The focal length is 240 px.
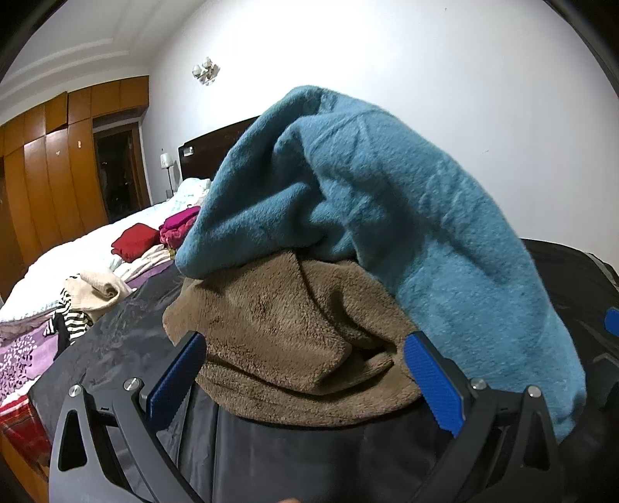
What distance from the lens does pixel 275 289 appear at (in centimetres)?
17.7

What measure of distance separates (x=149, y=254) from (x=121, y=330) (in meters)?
0.900

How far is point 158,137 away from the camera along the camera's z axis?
2480mm

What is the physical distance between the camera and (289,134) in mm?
163

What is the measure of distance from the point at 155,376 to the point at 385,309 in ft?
0.504

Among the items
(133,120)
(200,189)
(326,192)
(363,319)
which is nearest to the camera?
(326,192)

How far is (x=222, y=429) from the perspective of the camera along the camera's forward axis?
0.164m

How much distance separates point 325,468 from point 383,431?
0.186ft

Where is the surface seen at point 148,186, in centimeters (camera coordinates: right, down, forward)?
(-252.8, -129.0, 313.7)

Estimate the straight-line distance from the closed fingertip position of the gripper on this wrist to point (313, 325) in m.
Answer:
0.037

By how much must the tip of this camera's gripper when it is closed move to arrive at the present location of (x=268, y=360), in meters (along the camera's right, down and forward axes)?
(-0.026, 0.035, 0.036)

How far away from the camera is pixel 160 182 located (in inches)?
112.39

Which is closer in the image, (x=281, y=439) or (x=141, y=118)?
(x=281, y=439)

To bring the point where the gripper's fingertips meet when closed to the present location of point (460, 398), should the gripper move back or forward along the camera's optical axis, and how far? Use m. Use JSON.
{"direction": "back", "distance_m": 0.073}

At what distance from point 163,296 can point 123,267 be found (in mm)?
861

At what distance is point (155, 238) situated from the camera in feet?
3.584

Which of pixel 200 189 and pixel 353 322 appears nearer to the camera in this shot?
pixel 353 322

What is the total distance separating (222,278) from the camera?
20.9 cm

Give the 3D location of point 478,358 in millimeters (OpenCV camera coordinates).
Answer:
(97, 51, 98)

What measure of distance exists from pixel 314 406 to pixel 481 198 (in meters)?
0.179

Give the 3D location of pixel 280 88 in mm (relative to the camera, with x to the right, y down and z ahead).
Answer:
(-144, -1099, 1172)

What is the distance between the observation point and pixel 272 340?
0.596ft

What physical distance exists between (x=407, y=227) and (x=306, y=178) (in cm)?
9.7

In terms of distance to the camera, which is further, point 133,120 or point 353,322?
point 133,120

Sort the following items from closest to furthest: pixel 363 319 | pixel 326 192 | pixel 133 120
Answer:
1. pixel 326 192
2. pixel 363 319
3. pixel 133 120

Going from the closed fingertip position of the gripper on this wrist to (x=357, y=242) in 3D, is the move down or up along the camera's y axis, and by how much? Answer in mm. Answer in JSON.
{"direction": "up", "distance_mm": 50}

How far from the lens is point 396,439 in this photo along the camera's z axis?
0.143 metres
